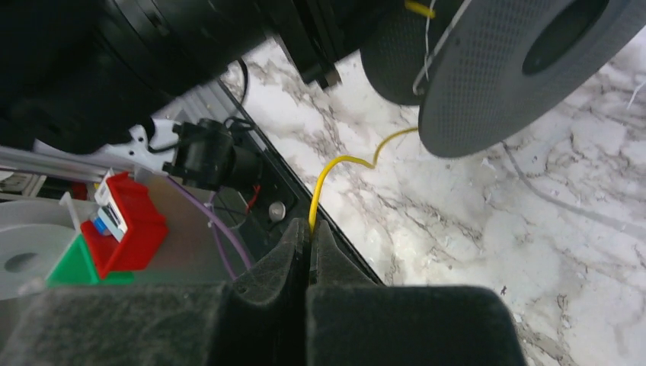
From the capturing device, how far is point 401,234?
386mm

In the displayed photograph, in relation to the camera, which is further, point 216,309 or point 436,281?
point 436,281

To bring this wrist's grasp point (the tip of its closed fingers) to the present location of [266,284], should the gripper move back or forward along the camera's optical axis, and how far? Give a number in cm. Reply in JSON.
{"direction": "back", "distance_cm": 7.2}

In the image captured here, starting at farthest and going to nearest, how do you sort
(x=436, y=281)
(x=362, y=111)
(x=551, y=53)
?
(x=362, y=111) > (x=436, y=281) > (x=551, y=53)

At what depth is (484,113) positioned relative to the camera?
19.7 centimetres

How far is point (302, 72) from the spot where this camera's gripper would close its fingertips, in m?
0.070

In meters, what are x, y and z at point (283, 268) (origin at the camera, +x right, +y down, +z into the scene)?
(-0.011, 0.022, 0.088)

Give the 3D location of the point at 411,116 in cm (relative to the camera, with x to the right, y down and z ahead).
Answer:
(10.6, -8.4, 40.3)

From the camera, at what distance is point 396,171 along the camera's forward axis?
1.320 feet

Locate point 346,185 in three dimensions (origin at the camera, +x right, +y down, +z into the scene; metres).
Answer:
(0.028, 0.001, 0.435)

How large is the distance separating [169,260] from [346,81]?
442 mm

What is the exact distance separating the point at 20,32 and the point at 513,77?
0.214m

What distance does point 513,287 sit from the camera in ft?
1.044

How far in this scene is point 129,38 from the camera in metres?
0.119

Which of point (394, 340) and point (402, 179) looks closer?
point (394, 340)

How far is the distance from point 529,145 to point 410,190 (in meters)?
0.129

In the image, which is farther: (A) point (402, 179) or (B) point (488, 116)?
(A) point (402, 179)

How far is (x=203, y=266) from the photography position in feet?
1.793

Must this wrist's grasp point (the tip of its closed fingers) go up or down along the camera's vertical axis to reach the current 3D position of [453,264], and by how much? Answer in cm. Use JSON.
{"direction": "down", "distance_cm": 6.5}

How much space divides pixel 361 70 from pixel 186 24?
361mm

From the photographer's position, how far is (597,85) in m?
0.310

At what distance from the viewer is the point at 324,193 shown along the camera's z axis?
451 mm

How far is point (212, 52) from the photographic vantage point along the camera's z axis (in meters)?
0.134

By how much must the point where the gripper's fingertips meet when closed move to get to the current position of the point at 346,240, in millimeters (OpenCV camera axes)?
(33, 52, 272)

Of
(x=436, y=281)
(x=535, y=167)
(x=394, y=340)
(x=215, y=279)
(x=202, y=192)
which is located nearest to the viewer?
(x=394, y=340)

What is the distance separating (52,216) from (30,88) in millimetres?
670

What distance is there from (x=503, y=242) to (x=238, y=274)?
36.3 cm
